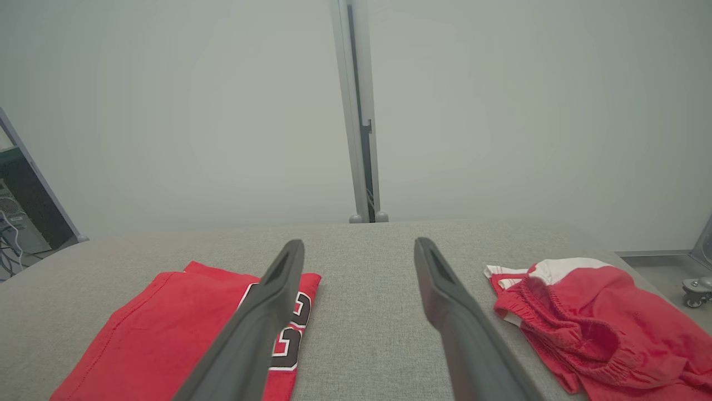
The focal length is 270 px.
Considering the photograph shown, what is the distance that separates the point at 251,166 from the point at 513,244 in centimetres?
66.6

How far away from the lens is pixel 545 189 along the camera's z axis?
715 millimetres

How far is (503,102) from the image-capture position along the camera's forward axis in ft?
2.07

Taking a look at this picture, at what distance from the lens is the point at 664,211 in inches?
27.35

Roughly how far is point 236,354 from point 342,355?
8.89 inches

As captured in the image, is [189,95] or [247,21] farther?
[189,95]

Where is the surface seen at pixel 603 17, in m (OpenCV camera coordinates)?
(0.502, -0.420, 0.525)

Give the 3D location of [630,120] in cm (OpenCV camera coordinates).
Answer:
(63.4, -24.0, 60.6)

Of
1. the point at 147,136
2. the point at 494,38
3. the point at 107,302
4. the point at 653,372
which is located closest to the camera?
the point at 653,372

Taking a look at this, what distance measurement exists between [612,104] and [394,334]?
0.74m

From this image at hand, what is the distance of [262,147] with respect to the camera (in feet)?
2.41

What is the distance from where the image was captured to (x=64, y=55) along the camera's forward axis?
650 millimetres

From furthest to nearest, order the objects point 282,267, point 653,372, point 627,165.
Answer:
point 627,165
point 653,372
point 282,267

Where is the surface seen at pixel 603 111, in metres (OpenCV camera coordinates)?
(0.566, -0.257, 0.607)

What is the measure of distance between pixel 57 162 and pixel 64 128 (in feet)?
0.42

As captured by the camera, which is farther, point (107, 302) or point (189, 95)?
point (189, 95)

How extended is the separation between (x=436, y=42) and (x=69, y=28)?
35.06 inches

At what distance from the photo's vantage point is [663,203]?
0.68 meters

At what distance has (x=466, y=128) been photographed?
670 mm

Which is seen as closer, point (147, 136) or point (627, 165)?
point (627, 165)

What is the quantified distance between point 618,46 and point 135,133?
1.19m

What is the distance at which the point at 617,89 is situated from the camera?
22.93 inches

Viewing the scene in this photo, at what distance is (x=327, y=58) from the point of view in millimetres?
629
